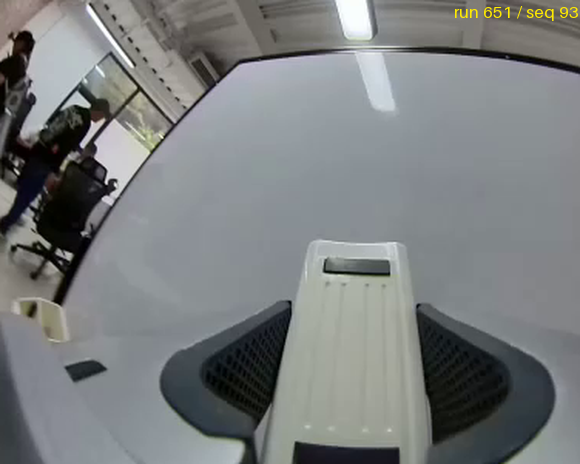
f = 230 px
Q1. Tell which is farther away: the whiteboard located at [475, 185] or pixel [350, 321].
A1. the whiteboard located at [475, 185]

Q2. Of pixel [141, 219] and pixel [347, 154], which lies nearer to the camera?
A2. pixel [347, 154]

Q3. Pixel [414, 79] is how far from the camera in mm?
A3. ~239 millimetres

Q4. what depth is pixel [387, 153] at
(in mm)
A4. ~217 millimetres

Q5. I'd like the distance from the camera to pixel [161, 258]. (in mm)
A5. ~299 millimetres

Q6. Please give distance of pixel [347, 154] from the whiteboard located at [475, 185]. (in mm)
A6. ~137 millimetres

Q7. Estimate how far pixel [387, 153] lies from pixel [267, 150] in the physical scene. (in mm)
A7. ~154 millimetres

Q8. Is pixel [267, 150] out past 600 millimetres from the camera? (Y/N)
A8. N

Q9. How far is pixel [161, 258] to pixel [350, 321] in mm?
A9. ~279 millimetres

